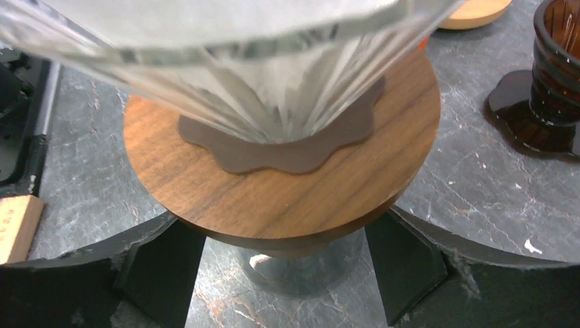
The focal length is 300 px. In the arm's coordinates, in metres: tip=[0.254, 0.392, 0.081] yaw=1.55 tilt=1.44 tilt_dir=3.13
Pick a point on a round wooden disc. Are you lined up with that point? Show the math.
Round wooden disc: at (272, 210)
Spot straight below the gripper: (291, 242)
Error right in the picture: about 0.001 m
Error up in the picture: about -0.035 m, ignoring height (the point only appears above the landing spot because of the viewpoint)
Picture right, in the arm's axes = (cos(yaw), sin(yaw)) = (cos(1.55), sin(1.55)) = (0.021, 1.000)
Picture up, in the arm's axes = (-sin(yaw), cos(yaw)) = (-1.000, 0.021)
Move = error right * picture right + error up * picture up = 0.001 * (0.021, 1.000) + (-0.035) * (-1.000, 0.021) = (0.035, 0.000) m
Target = tip + move = (0.254, 0.392) + (0.035, 0.000) = (0.289, 0.392) m
Length of the move = sqrt(0.035^2 + 0.000^2) = 0.035 m
Lined up (within 0.02 m)? 0.035 >= 0.02, so no
